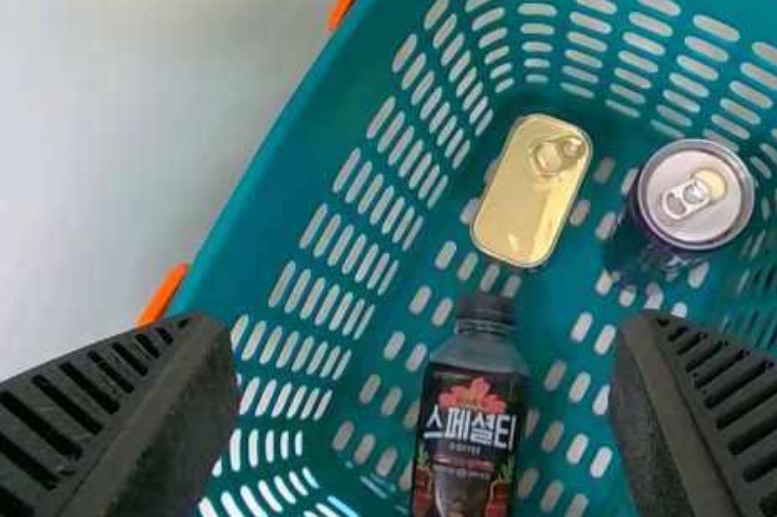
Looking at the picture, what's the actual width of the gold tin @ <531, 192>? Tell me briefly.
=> The gold tin @ <531, 192> is roughly 5.3 centimeters across.
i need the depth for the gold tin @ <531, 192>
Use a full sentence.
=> The distance between the lens and the gold tin @ <531, 192> is 42.7 centimeters.
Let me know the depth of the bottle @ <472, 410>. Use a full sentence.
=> By my estimate, the bottle @ <472, 410> is 38.5 centimeters from the camera.
